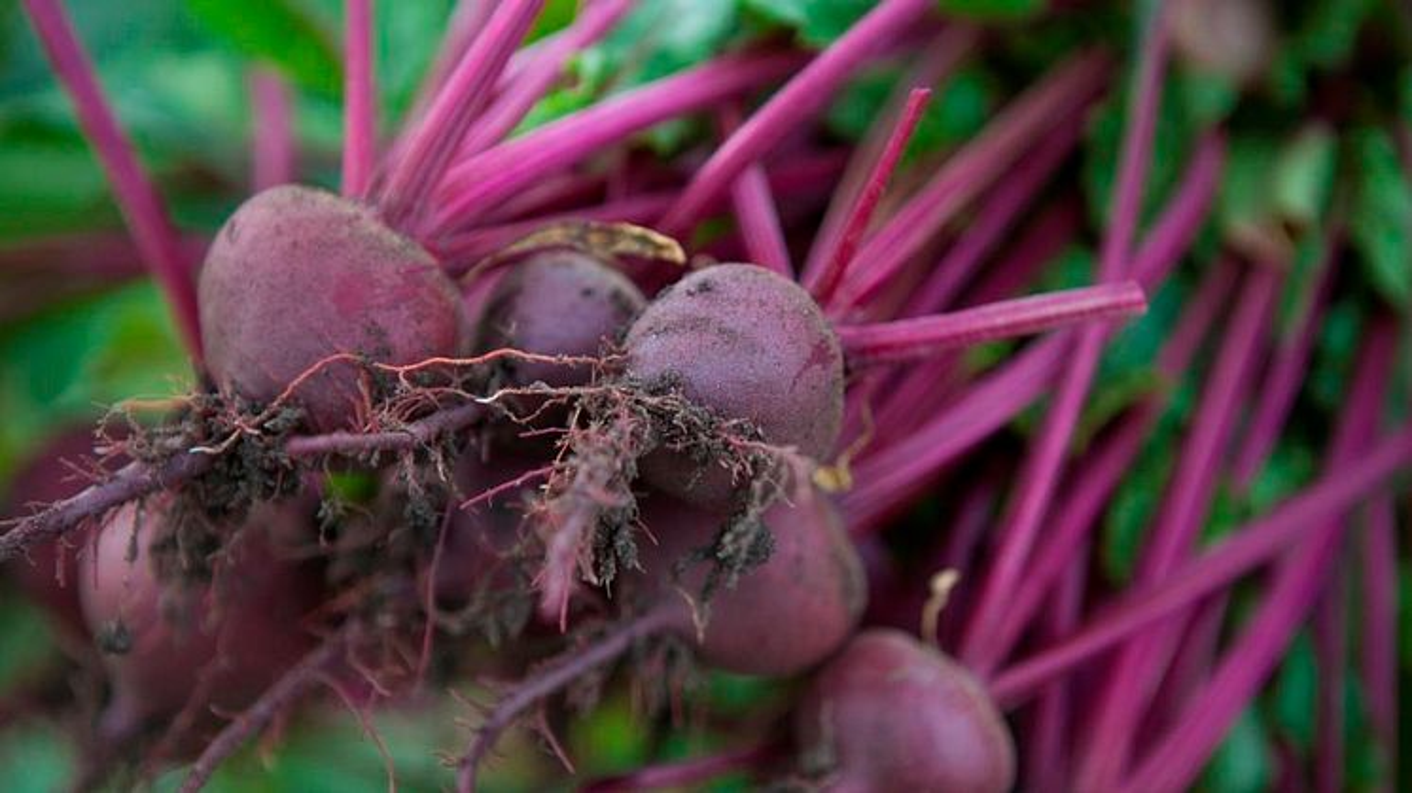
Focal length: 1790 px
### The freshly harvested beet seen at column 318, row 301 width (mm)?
approximately 58 millimetres

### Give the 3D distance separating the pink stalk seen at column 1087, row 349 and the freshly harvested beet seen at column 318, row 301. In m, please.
approximately 0.207 metres

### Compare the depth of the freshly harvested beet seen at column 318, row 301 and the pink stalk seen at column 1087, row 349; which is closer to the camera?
the freshly harvested beet

